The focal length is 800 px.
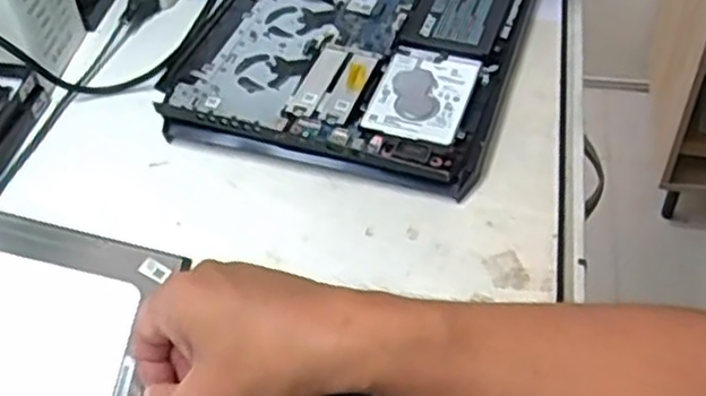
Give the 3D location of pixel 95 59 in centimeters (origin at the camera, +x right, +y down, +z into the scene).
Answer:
(-23.0, -12.4, 73.1)

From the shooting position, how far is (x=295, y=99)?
2.014 ft

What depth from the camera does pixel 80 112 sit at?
0.662 m

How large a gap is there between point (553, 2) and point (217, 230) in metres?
0.391

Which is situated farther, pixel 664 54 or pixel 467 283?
pixel 664 54

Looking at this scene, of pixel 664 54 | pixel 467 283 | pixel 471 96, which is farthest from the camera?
pixel 664 54

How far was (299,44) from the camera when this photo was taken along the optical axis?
66.7 cm

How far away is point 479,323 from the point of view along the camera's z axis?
0.390 meters

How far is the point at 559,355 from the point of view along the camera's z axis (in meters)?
0.377

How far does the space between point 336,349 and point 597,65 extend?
4.890ft

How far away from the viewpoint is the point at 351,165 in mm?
583

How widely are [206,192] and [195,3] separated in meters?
0.254

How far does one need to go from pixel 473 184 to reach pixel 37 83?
36.5 centimetres

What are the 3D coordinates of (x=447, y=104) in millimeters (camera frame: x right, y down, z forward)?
(72, -70, 603)

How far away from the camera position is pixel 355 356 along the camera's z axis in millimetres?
382

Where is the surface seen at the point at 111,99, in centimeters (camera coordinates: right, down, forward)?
(-19.8, -8.2, 67.2)

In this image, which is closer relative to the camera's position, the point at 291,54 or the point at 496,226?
the point at 496,226

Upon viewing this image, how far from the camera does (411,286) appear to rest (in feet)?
1.751

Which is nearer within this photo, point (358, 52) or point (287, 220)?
point (287, 220)

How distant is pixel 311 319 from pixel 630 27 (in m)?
1.419

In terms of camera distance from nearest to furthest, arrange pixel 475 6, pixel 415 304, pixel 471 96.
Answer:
pixel 415 304 < pixel 471 96 < pixel 475 6

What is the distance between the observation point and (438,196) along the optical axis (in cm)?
57.6

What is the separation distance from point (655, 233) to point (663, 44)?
41.6cm
